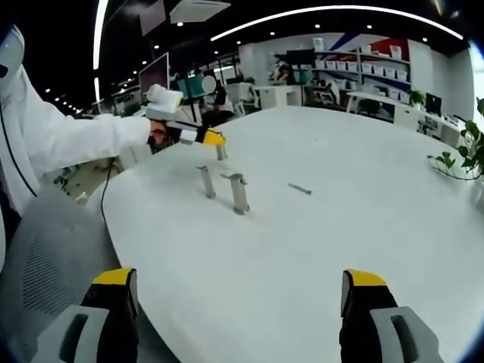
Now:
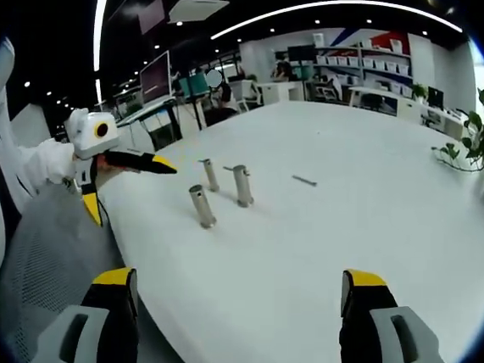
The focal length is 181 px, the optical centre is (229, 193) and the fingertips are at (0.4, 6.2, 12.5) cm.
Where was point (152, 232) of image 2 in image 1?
[149, 236]
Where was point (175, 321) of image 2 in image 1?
[172, 323]
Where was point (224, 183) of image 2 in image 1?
[220, 190]
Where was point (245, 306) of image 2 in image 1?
[241, 309]
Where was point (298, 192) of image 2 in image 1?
[293, 199]
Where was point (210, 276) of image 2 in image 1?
[208, 280]
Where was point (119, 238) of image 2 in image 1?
[115, 241]
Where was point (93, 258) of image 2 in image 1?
[90, 261]
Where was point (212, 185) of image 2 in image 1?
[209, 191]
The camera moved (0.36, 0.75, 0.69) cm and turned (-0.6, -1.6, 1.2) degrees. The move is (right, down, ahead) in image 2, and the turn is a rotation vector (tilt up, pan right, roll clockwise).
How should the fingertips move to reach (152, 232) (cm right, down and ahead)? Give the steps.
In image 1: (149, 236)
Lens distortion: small
Without the rotation = (149, 236) rotated by (0.6, 1.6, -1.2) degrees = (156, 235)
Disparity in x = 156 - 152 = 4 px, too small to triangulate
Depth ≈ 28.0 cm
Right of the camera ≈ -13.1 cm
Down from the camera ≈ 6.7 cm
From the fingertips = (right, down, depth) - fingertips = (-13.1, 6.7, 28.0) - (0.4, 6.2, 12.5) = (-13.5, 0.5, 15.5) cm
Between the fingers? no
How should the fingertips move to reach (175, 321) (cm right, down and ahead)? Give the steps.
In image 1: (172, 323)
Lens distortion: too large to triangulate
Depth ≈ 15.2 cm
Right of the camera ≈ -5.9 cm
Down from the camera ≈ 13.7 cm
From the fingertips = (right, down, depth) - fingertips = (-5.9, 13.7, 15.2) - (0.4, 6.2, 12.5) = (-6.3, 7.5, 2.7) cm
Between the fingers? no
